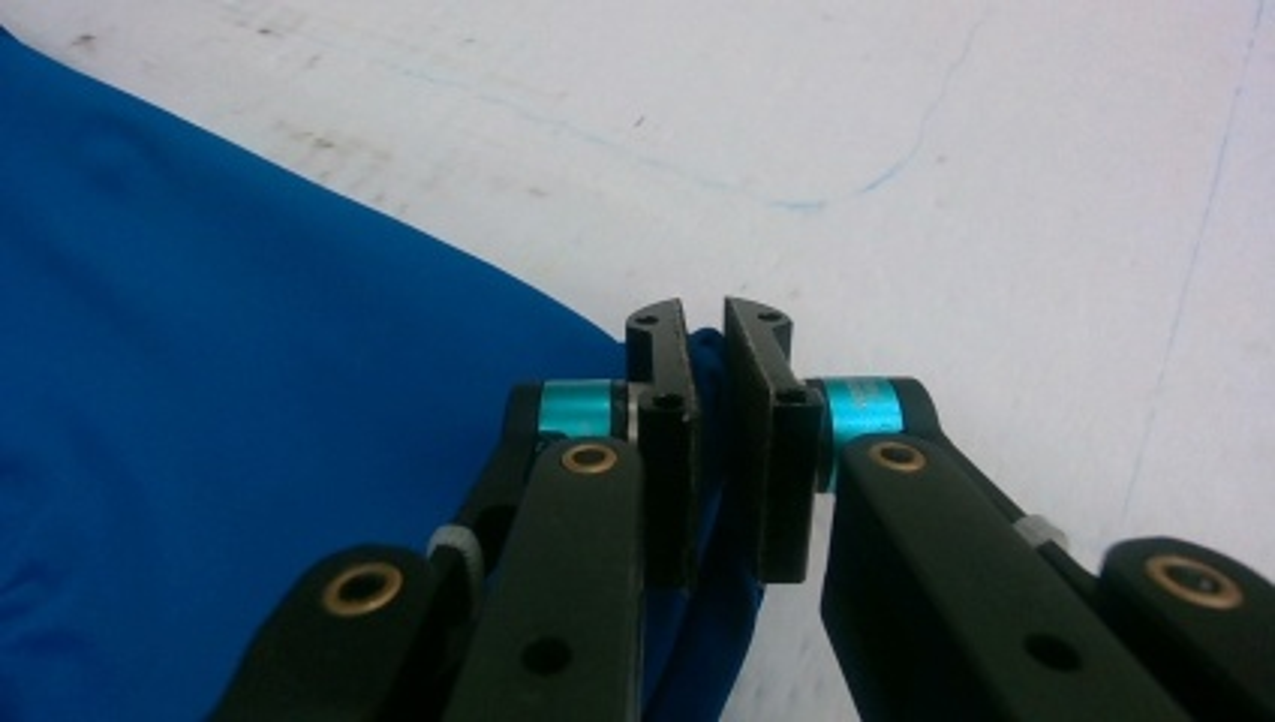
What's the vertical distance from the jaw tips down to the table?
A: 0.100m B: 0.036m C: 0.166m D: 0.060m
B
